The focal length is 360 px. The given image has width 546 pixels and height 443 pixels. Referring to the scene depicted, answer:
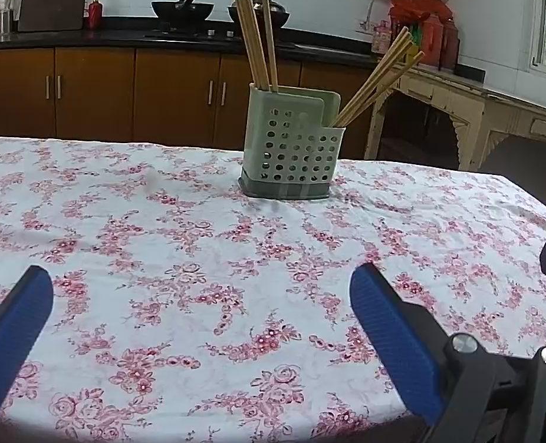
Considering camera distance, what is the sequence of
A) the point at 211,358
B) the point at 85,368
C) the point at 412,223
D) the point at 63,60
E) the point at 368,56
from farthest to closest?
the point at 368,56
the point at 63,60
the point at 412,223
the point at 211,358
the point at 85,368

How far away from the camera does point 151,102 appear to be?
1487mm

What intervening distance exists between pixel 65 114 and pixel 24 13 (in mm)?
839

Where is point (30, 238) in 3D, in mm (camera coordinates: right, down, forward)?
(-244, 25, 310)

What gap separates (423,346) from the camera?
0.270 feet

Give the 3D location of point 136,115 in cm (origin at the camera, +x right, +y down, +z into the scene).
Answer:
(-61.1, -47.5, 150.2)

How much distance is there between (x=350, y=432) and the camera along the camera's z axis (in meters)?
0.217

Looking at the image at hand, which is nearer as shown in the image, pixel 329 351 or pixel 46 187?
pixel 329 351

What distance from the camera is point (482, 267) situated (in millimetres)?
416

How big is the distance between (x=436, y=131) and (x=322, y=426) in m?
1.932

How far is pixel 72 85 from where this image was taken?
1.351 meters

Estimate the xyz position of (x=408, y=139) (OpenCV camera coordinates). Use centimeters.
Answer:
(67.3, -37.1, 165.6)

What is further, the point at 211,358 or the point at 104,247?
the point at 104,247

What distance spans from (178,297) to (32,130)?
1599 millimetres

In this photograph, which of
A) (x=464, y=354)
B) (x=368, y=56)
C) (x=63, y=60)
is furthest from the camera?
(x=368, y=56)

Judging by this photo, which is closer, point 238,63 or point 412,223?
point 412,223

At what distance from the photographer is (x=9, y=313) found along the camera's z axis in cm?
7.6

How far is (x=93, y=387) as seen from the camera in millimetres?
201

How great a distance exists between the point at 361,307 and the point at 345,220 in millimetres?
365

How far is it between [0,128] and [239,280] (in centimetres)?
170.2

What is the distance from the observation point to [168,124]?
1.559 meters

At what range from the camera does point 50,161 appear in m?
0.469

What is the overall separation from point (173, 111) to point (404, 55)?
1309 millimetres
